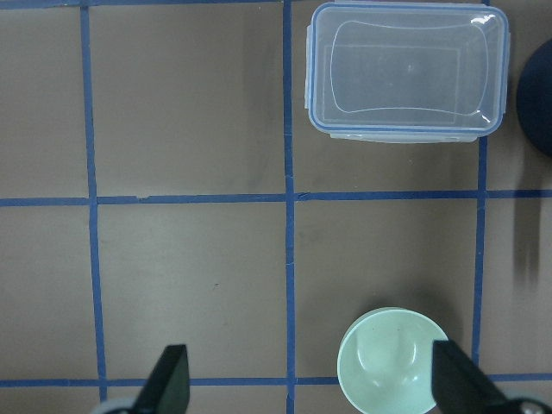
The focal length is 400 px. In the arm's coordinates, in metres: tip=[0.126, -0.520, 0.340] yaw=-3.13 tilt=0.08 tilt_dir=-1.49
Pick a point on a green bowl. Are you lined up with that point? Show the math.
Green bowl: pixel (392, 360)
Where the gripper would land: (290, 245)
Gap right in the image ≈ 0.125 m
Gap up in the image ≈ -0.148 m
Image right, in the arm's axes = (cos(yaw), sin(yaw)) = (cos(-3.13), sin(-3.13)) = (-1.000, -0.012)
Image up, in the arm's axes = (-sin(yaw), cos(yaw)) = (0.012, -1.000)
Move = gap right * image right + gap up * image up = 0.125 * (-1.000, -0.012) + (-0.148) * (0.012, -1.000) = (-0.127, 0.146) m
Target = tip + move = (0.126, -0.520) + (-0.127, 0.146) = (-0.001, -0.374) m
Distance to move = sqrt((-0.127)^2 + 0.146^2) = 0.194 m
Lined up (within 0.02 m)? 0.194 >= 0.02, so no
